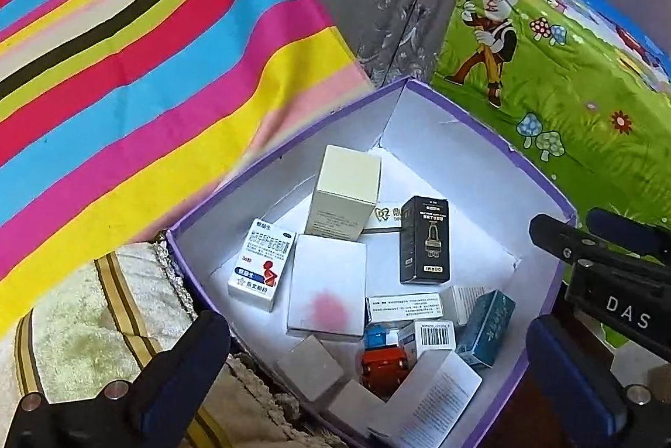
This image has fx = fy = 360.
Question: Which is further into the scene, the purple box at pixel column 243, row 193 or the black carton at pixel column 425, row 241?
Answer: The black carton.

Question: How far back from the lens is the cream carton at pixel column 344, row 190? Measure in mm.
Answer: Roughly 285 millimeters from the viewpoint.

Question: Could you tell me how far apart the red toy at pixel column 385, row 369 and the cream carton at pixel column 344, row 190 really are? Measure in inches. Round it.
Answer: ~6 inches

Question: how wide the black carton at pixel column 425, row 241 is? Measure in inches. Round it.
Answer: Probably around 2 inches.

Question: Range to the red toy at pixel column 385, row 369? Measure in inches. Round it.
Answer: Close to 11 inches.

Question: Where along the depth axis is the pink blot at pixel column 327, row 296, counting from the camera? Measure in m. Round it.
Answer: About 0.30 meters.

